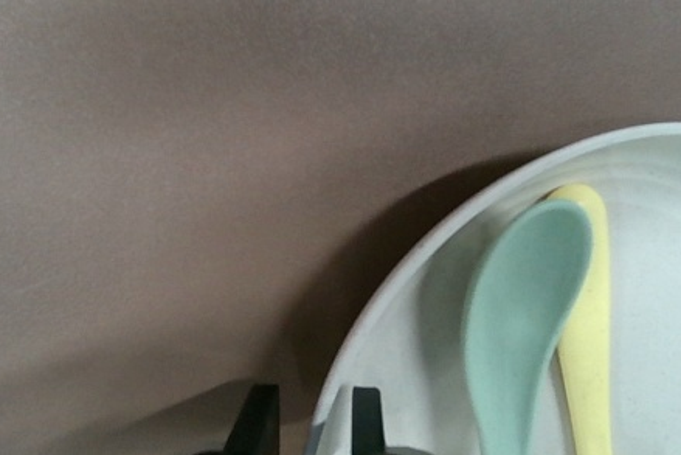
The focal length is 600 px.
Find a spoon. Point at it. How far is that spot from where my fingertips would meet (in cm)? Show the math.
Where the fingertips would meet: at (314, 445), depth ≈ 16.4 cm
Spoon: at (525, 289), depth ≈ 16.3 cm
Forward = object depth - fingertip depth = 16.3 - 16.4 = -0.1 cm
Right of the fingertips ≈ 5.7 cm
Down from the fingertips ≈ -4.3 cm
Distance = √(forward² + right² + down²) = √((-0.1)² + 5.7² + (-4.3)²) = 7.1 cm
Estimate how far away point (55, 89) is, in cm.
13.2
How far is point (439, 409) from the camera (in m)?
0.18
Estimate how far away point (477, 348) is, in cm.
16.4
